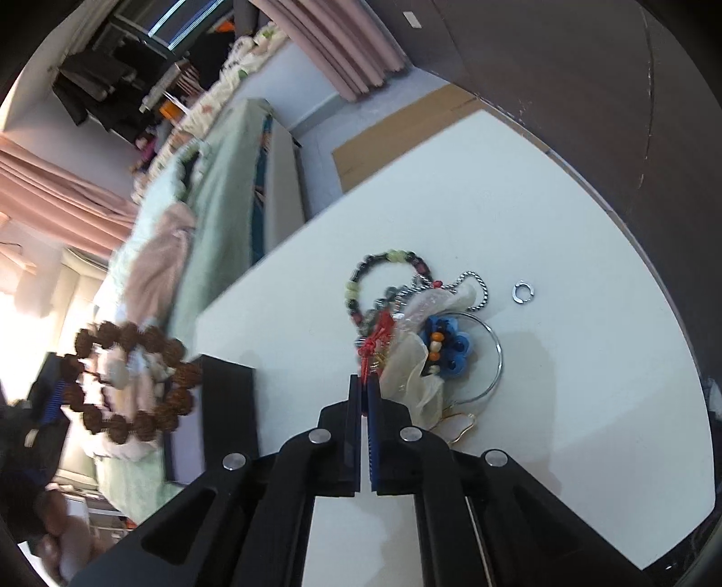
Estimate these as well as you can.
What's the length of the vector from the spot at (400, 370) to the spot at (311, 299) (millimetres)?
The straight-line distance between the spot at (400, 370) and the spot at (311, 299) is 127 millimetres.
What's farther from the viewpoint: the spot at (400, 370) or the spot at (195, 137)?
Of the two, the spot at (400, 370) and the spot at (195, 137), the farther is the spot at (195, 137).
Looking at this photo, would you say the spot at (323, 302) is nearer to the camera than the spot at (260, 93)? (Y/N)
Y
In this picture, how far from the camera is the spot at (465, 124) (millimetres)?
The z-distance from the camera to the spot at (465, 124) is 199 millimetres.
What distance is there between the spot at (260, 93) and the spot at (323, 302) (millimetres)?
The 3D distance between the spot at (260, 93) and the spot at (323, 302) comes to 1616 millimetres.
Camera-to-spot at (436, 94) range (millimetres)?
Relative to the camera, the spot at (436, 94) sits at a depth of 929 millimetres.
